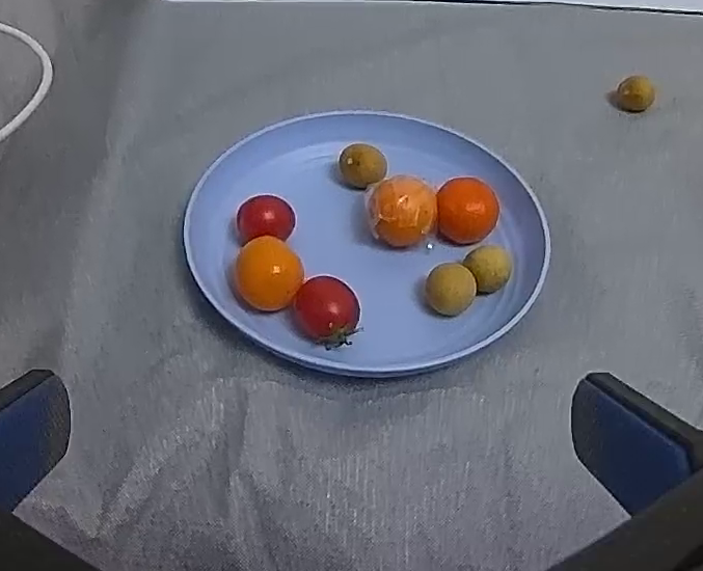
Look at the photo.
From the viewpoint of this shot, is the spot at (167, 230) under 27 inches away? Yes.
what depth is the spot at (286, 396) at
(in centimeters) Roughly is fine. 36 centimeters.
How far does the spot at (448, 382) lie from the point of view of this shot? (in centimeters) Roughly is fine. 37 centimeters.
